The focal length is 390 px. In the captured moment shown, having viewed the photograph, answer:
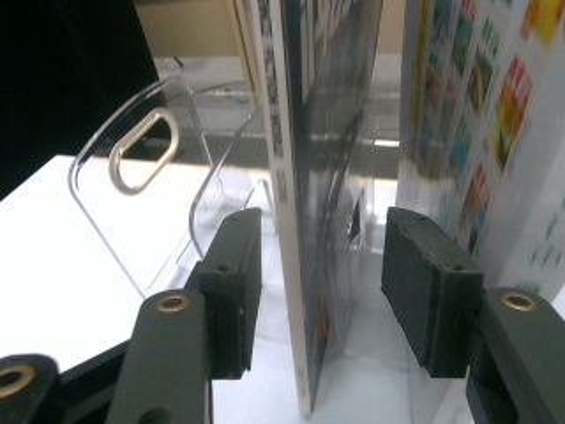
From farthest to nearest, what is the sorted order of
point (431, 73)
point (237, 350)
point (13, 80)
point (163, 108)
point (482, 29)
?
point (13, 80)
point (163, 108)
point (431, 73)
point (482, 29)
point (237, 350)

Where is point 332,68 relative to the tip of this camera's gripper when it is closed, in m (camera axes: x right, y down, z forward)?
(0.007, -0.057, 0.021)

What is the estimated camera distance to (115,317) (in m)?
0.32

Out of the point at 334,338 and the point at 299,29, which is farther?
the point at 334,338

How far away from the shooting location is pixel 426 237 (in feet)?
0.29

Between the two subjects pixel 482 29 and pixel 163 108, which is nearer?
pixel 482 29

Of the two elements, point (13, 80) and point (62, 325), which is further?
point (13, 80)

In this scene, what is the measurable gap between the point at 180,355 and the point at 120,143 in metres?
0.24

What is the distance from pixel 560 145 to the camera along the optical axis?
2.95 inches

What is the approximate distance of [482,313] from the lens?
2.78 inches

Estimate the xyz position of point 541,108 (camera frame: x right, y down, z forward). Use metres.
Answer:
(0.059, -0.024, 0.086)

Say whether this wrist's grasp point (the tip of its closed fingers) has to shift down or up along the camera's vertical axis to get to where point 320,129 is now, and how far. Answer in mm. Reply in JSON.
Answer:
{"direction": "up", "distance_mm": 35}

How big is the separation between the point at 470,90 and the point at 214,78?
7.454ft

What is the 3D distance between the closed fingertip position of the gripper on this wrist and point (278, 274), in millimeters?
218

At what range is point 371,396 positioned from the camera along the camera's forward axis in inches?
9.61

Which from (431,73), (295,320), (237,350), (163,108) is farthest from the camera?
(163,108)

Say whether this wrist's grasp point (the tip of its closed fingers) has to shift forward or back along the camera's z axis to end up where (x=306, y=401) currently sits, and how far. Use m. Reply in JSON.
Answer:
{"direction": "forward", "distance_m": 0.106}

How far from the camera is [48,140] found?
55.49 inches

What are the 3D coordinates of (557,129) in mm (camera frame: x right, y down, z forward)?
(56, -17, 77)

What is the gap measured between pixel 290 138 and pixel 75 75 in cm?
158.0

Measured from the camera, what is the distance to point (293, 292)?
0.471 feet

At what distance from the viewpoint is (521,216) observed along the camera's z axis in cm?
9.2

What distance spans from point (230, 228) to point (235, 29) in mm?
1622

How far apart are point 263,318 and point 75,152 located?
1506mm

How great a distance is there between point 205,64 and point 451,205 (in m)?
2.52

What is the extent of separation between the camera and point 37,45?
1.30 meters

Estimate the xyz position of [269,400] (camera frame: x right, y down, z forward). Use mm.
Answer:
(-9, 124, 253)
